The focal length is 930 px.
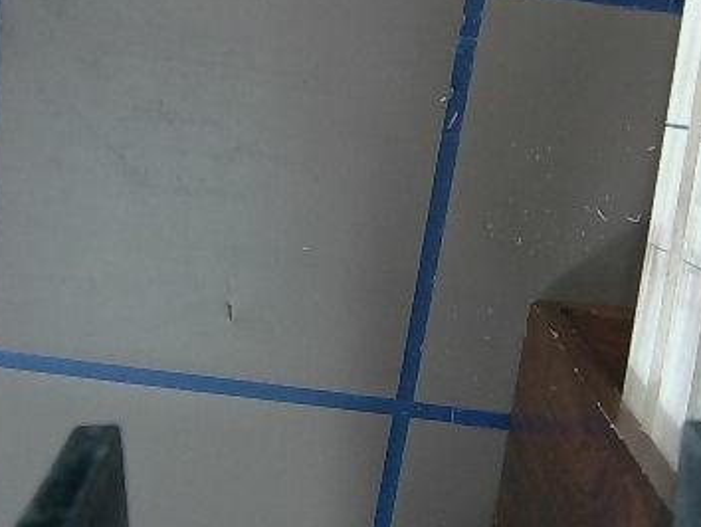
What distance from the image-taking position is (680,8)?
0.462 m

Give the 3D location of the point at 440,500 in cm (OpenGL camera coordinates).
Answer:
(5.1, -13.5, -53.9)

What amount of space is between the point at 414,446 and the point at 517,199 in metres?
0.152

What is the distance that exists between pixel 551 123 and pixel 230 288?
0.190 metres

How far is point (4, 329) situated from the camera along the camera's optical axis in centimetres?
50.3

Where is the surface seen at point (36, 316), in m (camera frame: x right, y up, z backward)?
(-0.170, -0.028, -0.501)

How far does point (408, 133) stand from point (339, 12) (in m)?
0.071

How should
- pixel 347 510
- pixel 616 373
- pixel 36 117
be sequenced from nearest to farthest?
1. pixel 616 373
2. pixel 36 117
3. pixel 347 510

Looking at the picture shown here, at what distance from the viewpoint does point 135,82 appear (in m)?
0.466

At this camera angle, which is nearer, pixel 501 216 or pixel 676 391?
pixel 676 391

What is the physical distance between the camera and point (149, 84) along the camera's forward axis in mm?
466

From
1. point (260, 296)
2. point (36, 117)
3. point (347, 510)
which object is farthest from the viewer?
point (347, 510)

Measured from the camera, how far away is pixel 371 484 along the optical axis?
1.754ft

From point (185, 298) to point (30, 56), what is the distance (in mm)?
148

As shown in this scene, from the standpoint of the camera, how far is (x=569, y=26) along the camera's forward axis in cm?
46.3

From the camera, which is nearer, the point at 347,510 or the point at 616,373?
the point at 616,373

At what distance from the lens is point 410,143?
0.478 m

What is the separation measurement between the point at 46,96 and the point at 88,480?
1.241ft

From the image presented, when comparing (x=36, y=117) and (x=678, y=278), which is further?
(x=36, y=117)

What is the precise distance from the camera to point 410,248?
49.5cm

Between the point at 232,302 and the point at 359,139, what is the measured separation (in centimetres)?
11.2

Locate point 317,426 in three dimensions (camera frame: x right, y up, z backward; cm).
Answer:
(-1.8, -9.1, -52.4)

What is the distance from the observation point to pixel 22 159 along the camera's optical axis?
47.6cm
